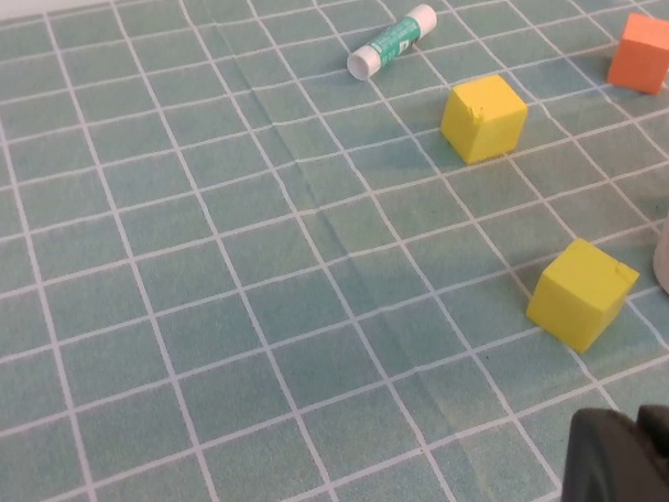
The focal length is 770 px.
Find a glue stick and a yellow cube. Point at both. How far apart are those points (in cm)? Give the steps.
Glue stick: at (377, 54), depth ≈ 52.4 cm
Yellow cube: at (581, 291), depth ≈ 37.5 cm
Offset in the image plane ≈ 18.0 cm
Depth offset = 52.4 − 37.5 = 14.9 cm
Straight-line distance = √(offset in the image plane² + depth offset²) = √(18.0² + 14.9²) = 23.4 cm
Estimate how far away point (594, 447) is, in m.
0.106
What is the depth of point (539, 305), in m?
0.396
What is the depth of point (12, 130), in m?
0.481
